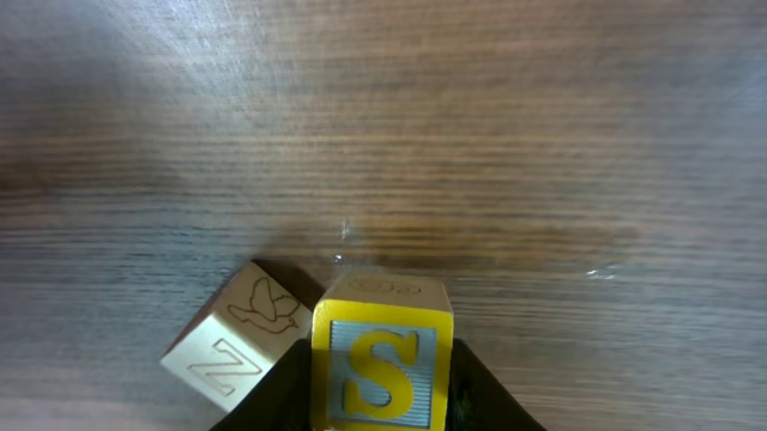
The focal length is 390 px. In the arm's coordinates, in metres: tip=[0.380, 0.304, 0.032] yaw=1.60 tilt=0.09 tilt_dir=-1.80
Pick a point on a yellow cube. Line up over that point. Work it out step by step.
Yellow cube: at (381, 333)
Going straight down, the gripper lands at: (379, 356)
Offset right in the picture ≈ 0.001 m
Offset up in the picture ≈ 0.013 m
Picture right, in the arm's axes = (cos(yaw), sin(yaw)) = (cos(1.60), sin(1.60)) = (-0.029, 1.000)
Picture up, in the arm's axes = (-sin(yaw), cos(yaw)) = (-1.000, -0.029)
Move = offset right × picture right + offset up × picture up = 0.001 × (-0.029, 1.000) + 0.013 × (-1.000, -0.029) = (-0.013, 0.001) m
New position = tip + move = (0.380, 0.304) + (-0.013, 0.001) = (0.367, 0.305) m
Length of the move = √((-0.013)² + 0.001²) = 0.013 m
Already lined up (within 0.02 m)? 0.013 < 0.02, so yes
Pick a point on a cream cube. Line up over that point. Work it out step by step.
Cream cube: at (243, 329)
Going straight down, the gripper lands at: (379, 356)
Offset right in the picture ≈ -0.040 m
Offset up in the picture ≈ -0.005 m, ignoring height (the point only appears above the landing spot because of the viewpoint)
Picture right, in the arm's axes = (cos(yaw), sin(yaw)) = (cos(1.60), sin(1.60)) = (-0.029, 1.000)
Picture up, in the arm's axes = (-sin(yaw), cos(yaw)) = (-1.000, -0.029)
Move = offset right × picture right + offset up × picture up = -0.040 × (-0.029, 1.000) + (-0.005) × (-1.000, -0.029) = (0.006, -0.040) m
New position = tip + move = (0.380, 0.304) + (0.006, -0.040) = (0.386, 0.264) m
Length of the move = √(0.006² + (-0.040)²) = 0.040 m
Already lined up (within 0.02 m)? 0.040 ≥ 0.02, so no
